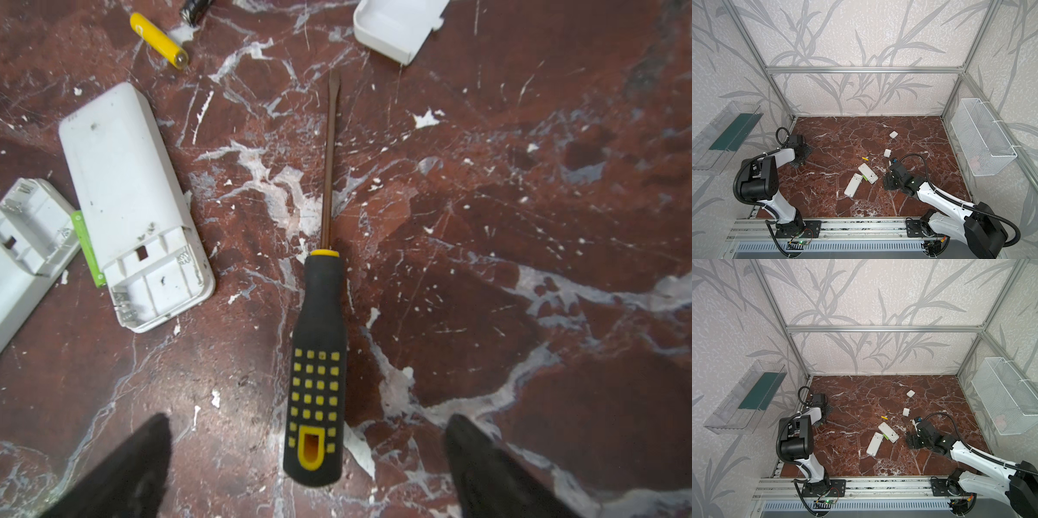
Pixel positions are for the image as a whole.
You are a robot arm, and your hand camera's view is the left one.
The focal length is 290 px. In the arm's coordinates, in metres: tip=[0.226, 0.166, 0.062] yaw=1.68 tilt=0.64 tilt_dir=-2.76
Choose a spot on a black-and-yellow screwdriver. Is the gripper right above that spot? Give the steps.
Black-and-yellow screwdriver: pixel (320, 359)
Spot straight below the gripper: (313, 402)
Error right in the picture ≈ 0.003 m
Error up in the picture ≈ 0.016 m
Picture right, in the arm's axes = (cos(yaw), sin(yaw)) = (cos(1.68), sin(1.68)) = (-0.109, 0.994)
Picture up, in the arm's axes = (-sin(yaw), cos(yaw)) = (-0.994, -0.109)
Move = error right × picture right + error up × picture up = 0.003 × (-0.109, 0.994) + 0.016 × (-0.994, -0.109) = (-0.016, 0.001) m
Target = tip + move = (0.226, 0.166) + (-0.016, 0.001) = (0.210, 0.167) m
Length of the move = √((-0.016)² + 0.001²) = 0.016 m
Lined up (within 0.02 m)? 0.016 < 0.02, so yes
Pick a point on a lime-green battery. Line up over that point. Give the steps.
Lime-green battery: pixel (88, 248)
Spot straight below the gripper: (313, 402)
Error right in the picture ≈ -0.131 m
Error up in the picture ≈ 0.067 m
Picture right, in the arm's axes = (cos(yaw), sin(yaw)) = (cos(1.68), sin(1.68)) = (-0.109, 0.994)
Picture up, in the arm's axes = (-sin(yaw), cos(yaw)) = (-0.994, -0.109)
Move = error right × picture right + error up × picture up = -0.131 × (-0.109, 0.994) + 0.067 × (-0.994, -0.109) = (-0.052, -0.138) m
Target = tip + move = (0.226, 0.166) + (-0.052, -0.138) = (0.174, 0.028) m
Length of the move = √((-0.052)² + (-0.138)²) = 0.147 m
Lined up before the move (within 0.02 m)? 0.147 ≥ 0.02, so no
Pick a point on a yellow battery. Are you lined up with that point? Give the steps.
Yellow battery: pixel (160, 39)
Spot straight below the gripper: (313, 402)
Error right in the picture ≈ -0.093 m
Error up in the picture ≈ 0.185 m
Picture right, in the arm's axes = (cos(yaw), sin(yaw)) = (cos(1.68), sin(1.68)) = (-0.109, 0.994)
Picture up, in the arm's axes = (-sin(yaw), cos(yaw)) = (-0.994, -0.109)
Move = error right × picture right + error up × picture up = -0.093 × (-0.109, 0.994) + 0.185 × (-0.994, -0.109) = (-0.174, -0.113) m
Target = tip + move = (0.226, 0.166) + (-0.174, -0.113) = (0.052, 0.053) m
Length of the move = √((-0.174)² + (-0.113)²) = 0.207 m
Lined up (within 0.02 m)? 0.207 ≥ 0.02, so no
